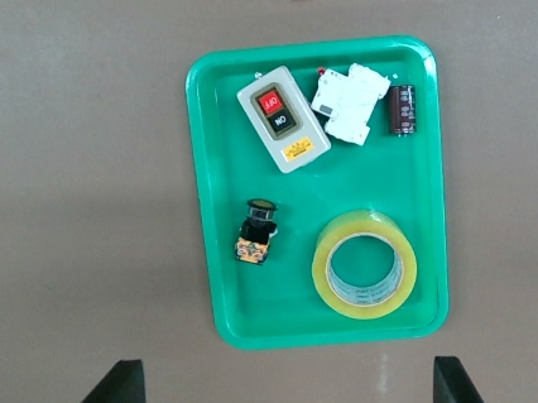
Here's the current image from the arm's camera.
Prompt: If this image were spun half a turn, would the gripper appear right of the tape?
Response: yes

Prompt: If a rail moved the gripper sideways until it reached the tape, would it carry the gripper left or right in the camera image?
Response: right

